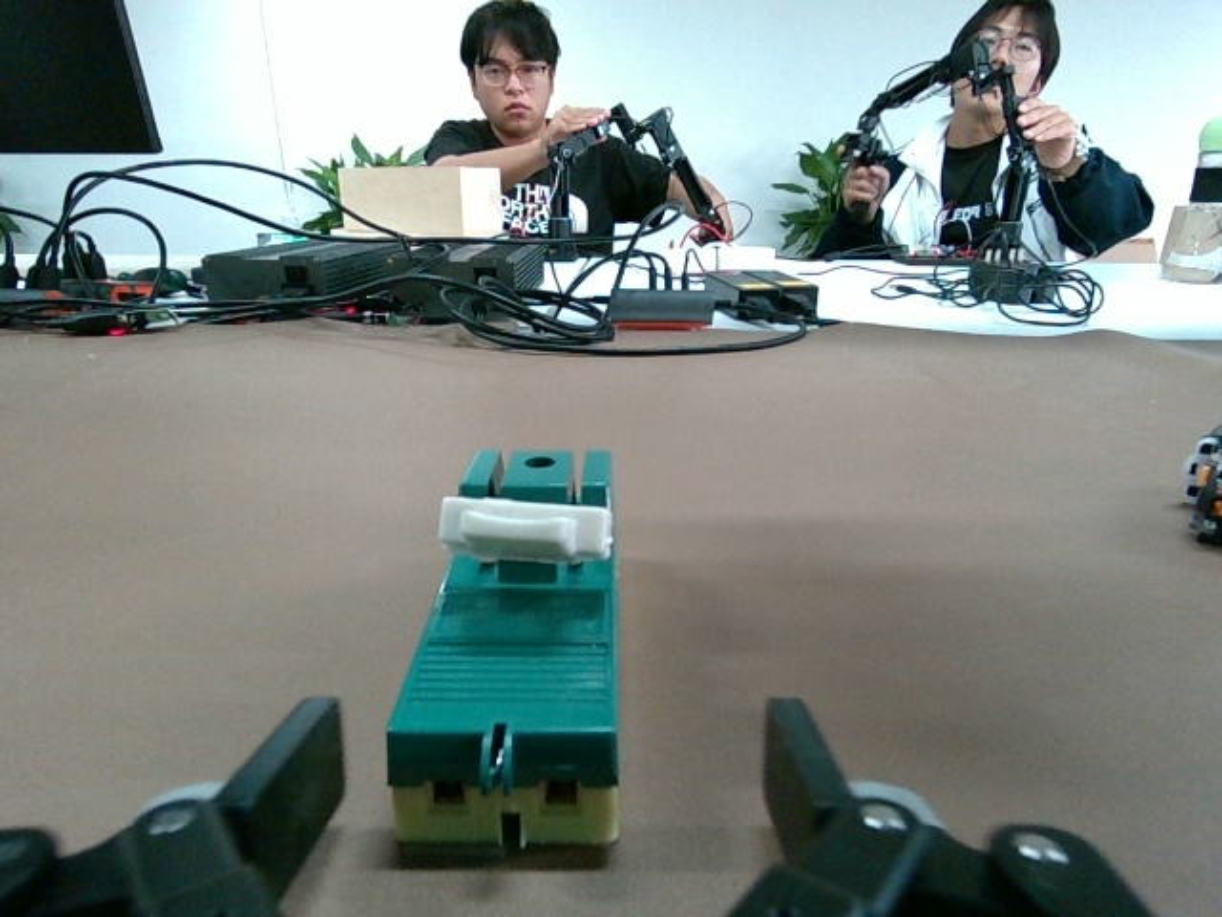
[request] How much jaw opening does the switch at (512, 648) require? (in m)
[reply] 0.043
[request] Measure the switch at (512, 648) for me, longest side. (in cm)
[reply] 9.6
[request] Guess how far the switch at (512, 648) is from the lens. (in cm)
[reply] 15.9
